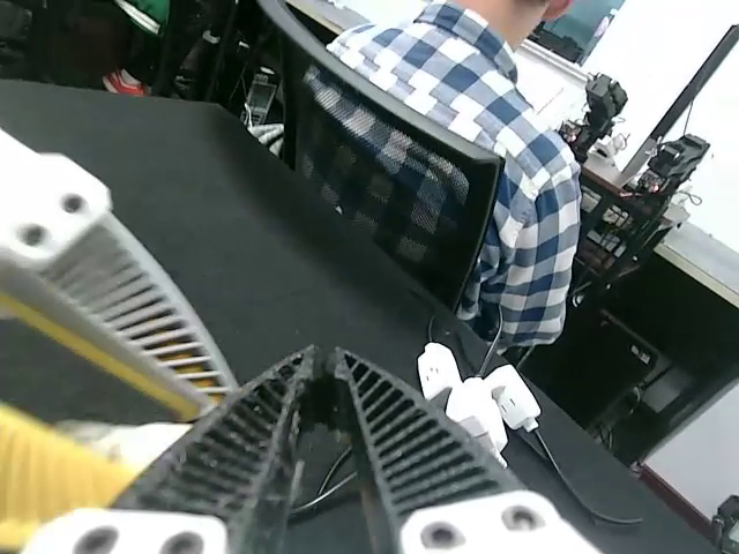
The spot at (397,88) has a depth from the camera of 59.0 cm.
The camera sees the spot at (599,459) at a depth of 47.8 cm.
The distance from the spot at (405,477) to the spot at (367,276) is 45.6 cm.
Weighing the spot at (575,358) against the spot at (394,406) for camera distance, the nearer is the spot at (394,406).
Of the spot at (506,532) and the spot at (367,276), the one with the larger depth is the spot at (367,276).
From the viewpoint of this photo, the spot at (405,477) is 8.9 cm away.
